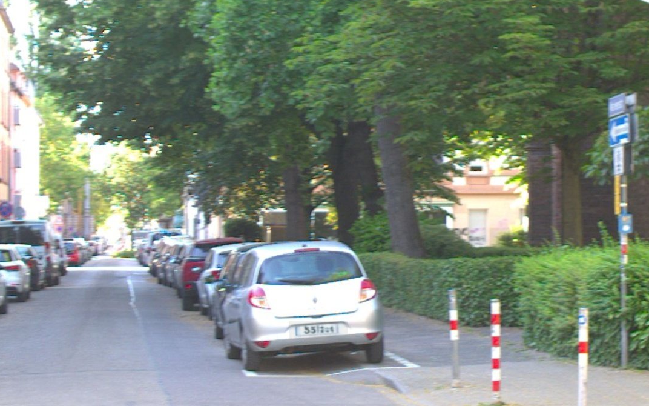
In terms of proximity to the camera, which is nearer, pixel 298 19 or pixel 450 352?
pixel 450 352

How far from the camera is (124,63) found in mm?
54590

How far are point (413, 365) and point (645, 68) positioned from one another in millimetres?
12353

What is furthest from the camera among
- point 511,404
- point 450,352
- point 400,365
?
point 450,352

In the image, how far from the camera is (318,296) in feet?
79.4

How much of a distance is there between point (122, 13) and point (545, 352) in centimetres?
2930

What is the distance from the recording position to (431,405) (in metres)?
19.5

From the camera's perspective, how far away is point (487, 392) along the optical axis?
20.4m

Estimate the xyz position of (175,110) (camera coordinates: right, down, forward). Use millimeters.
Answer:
(-4534, -2805, 63433)

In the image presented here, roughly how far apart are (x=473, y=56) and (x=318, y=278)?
886 centimetres

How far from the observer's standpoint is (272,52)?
37.9 meters

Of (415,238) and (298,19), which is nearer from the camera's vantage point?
(298,19)

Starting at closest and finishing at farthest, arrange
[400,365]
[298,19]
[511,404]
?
[511,404], [400,365], [298,19]

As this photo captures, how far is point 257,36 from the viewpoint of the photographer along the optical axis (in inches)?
1490

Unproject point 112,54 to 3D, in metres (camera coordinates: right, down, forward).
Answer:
(-6.57, -4.56, 64.37)

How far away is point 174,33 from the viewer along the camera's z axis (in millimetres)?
52886

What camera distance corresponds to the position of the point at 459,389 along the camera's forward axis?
2080 cm

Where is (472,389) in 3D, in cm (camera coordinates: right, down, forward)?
(147, 184, 2057)

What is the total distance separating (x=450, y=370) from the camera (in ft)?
74.6

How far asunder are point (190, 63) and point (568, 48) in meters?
22.3

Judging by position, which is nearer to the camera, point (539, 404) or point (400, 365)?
point (539, 404)

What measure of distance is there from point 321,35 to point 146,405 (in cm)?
1801

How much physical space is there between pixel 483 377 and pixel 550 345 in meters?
4.90
